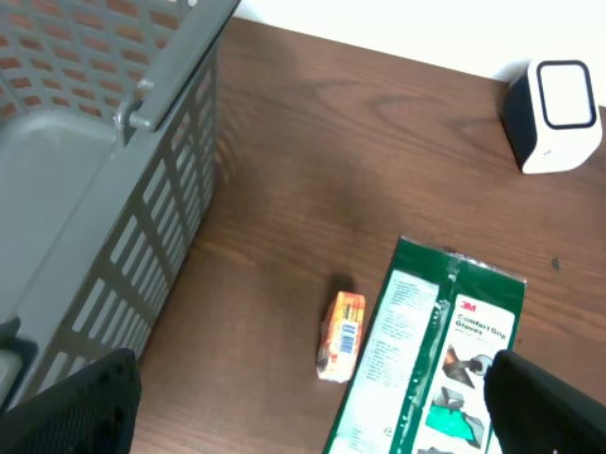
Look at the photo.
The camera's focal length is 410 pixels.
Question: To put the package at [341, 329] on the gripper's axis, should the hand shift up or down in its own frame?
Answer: Down

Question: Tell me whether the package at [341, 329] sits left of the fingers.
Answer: No

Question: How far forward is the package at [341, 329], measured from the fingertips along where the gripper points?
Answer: 215 mm

